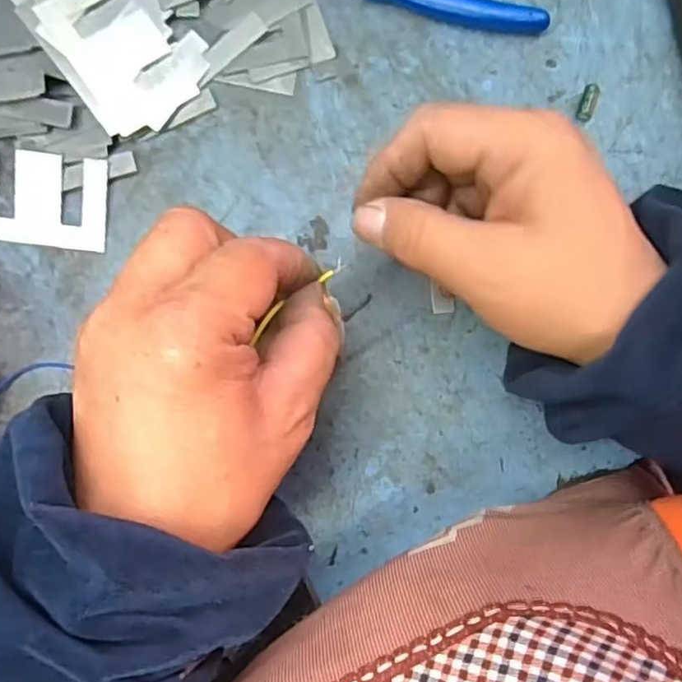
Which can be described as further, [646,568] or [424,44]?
[424,44]

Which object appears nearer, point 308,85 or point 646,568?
point 646,568

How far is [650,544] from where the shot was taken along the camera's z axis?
22.7cm

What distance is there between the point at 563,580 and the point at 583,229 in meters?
0.127

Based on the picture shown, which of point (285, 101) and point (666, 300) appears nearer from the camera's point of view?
point (666, 300)

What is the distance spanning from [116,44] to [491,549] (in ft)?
0.970

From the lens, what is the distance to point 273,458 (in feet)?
0.737

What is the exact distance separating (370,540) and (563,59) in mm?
267

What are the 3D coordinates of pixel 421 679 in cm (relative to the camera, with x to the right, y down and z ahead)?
(2.8, 11.4, 19.9)

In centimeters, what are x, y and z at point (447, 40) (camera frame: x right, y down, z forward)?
(5.8, -15.0, 34.3)

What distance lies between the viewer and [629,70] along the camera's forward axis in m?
0.335

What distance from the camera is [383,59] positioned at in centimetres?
34.7

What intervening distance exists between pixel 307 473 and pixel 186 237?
14.4 centimetres

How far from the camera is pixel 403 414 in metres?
0.327

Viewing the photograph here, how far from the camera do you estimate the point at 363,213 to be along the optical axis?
0.879 ft

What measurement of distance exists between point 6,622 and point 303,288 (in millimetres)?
154

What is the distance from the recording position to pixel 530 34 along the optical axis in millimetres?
341

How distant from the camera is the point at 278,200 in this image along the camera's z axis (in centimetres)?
34.3

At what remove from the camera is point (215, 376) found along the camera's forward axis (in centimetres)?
20.5

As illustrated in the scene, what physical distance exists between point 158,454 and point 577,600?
0.489 feet

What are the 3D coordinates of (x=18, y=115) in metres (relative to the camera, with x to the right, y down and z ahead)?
(-0.152, -0.104, 0.341)
